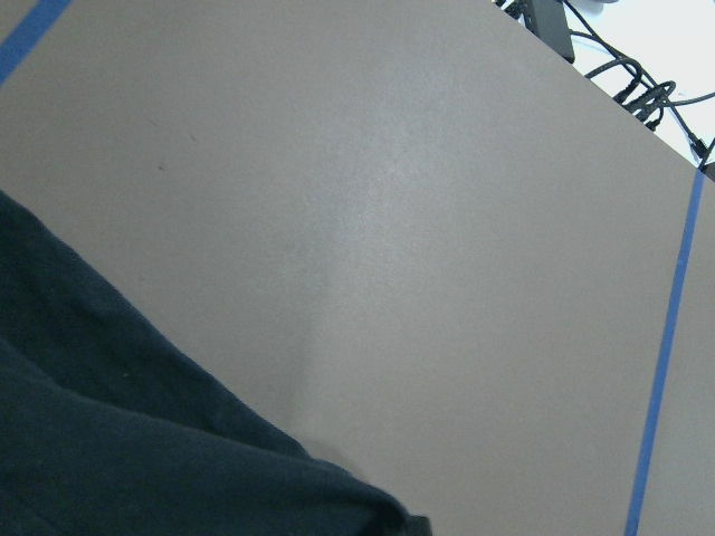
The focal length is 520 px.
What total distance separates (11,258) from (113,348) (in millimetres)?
52

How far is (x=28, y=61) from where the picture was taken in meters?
0.21

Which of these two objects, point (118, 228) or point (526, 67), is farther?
point (526, 67)

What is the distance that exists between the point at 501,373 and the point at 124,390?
0.19 m

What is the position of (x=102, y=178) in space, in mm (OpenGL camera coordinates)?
(-108, 37, -218)

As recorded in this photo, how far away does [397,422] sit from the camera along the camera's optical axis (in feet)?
0.83

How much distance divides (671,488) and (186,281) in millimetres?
322

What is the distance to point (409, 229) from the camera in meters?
0.28

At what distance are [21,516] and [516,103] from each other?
32.8 centimetres

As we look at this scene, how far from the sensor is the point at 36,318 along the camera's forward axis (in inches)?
7.82

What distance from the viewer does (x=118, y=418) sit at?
0.20m

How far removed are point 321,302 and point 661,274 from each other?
0.843 feet

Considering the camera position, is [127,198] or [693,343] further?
[693,343]

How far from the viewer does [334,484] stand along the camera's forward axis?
0.22 m

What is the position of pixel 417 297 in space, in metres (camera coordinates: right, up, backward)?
(0.031, -0.016, -0.272)

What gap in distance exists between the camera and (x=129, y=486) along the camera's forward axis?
0.632 feet

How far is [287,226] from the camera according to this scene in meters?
0.25

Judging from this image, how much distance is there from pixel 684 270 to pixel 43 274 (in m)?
0.40

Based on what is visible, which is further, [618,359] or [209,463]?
[618,359]

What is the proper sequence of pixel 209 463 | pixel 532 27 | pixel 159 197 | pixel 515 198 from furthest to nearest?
pixel 532 27
pixel 515 198
pixel 159 197
pixel 209 463

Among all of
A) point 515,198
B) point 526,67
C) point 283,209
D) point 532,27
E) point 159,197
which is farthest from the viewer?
point 532,27

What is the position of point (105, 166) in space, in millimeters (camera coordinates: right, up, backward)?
(-107, 42, -219)

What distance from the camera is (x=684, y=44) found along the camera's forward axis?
1.973 feet
